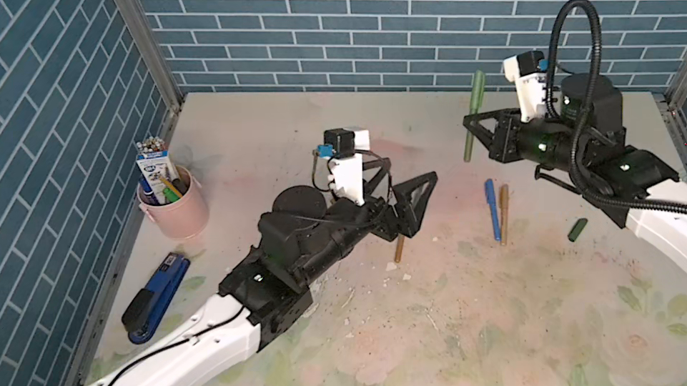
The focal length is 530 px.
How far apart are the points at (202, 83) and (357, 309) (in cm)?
67.5
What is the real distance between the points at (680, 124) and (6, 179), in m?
1.327
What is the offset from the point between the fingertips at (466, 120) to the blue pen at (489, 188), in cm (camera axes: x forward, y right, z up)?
29.6, 8.0, -12.4
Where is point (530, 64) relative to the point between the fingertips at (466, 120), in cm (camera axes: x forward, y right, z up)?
-8.9, 7.2, 6.8
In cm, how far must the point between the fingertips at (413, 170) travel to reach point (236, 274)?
26.5
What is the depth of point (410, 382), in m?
0.836
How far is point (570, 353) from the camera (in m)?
0.867
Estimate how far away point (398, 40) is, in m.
1.143
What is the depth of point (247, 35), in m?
1.130
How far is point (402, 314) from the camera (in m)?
0.906
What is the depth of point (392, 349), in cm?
86.7
